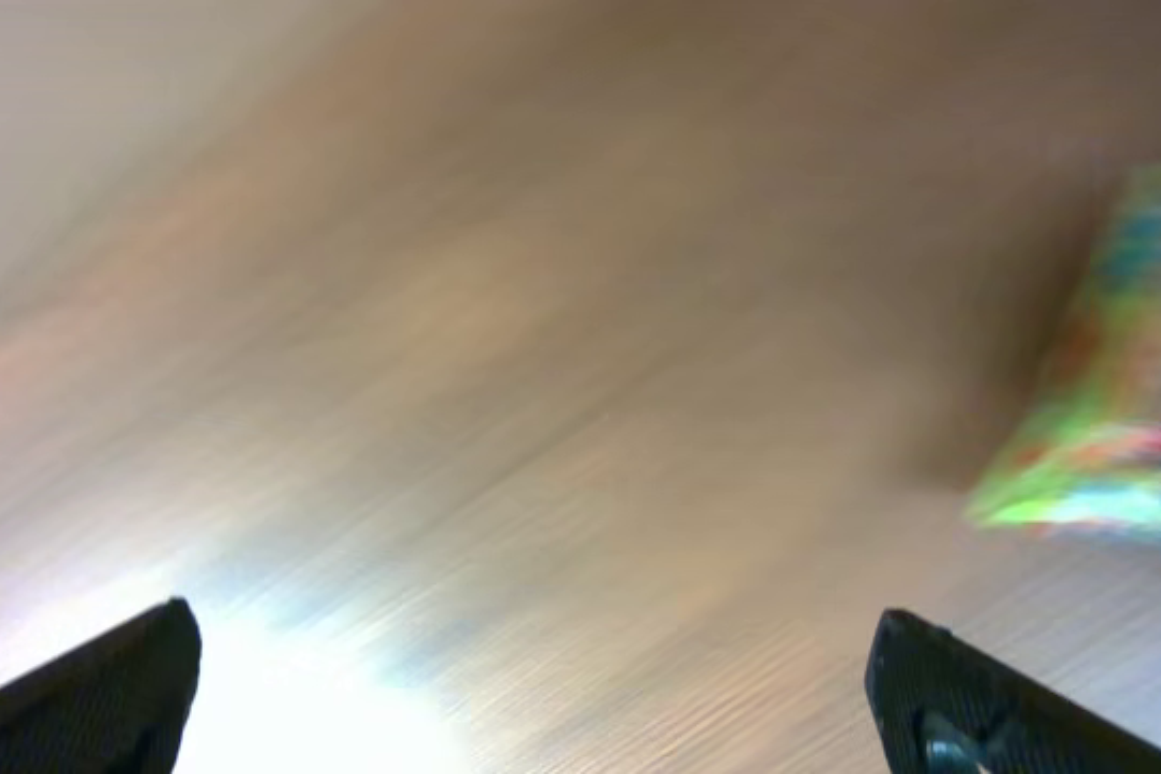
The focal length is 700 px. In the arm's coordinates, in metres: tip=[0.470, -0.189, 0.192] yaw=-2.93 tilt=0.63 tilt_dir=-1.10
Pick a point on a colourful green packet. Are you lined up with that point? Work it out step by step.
Colourful green packet: at (1110, 463)
Going straight down, the gripper lands at: (621, 552)
Error right in the picture ≈ 0.170 m
Error up in the picture ≈ 0.033 m
Picture right, in the arm's axes = (cos(yaw), sin(yaw)) = (cos(-2.93), sin(-2.93)) = (-0.978, -0.210)
Picture up, in the arm's axes = (-sin(yaw), cos(yaw)) = (0.210, -0.978)
Move = error right × picture right + error up × picture up = 0.170 × (-0.978, -0.210) + 0.033 × (0.210, -0.978) = (-0.159, -0.068) m
Target = tip + move = (0.470, -0.189) + (-0.159, -0.068) = (0.311, -0.257) m
Length of the move = √((-0.159)² + (-0.068)²) = 0.173 m
Lined up (within 0.02 m)? 0.173 ≥ 0.02, so no
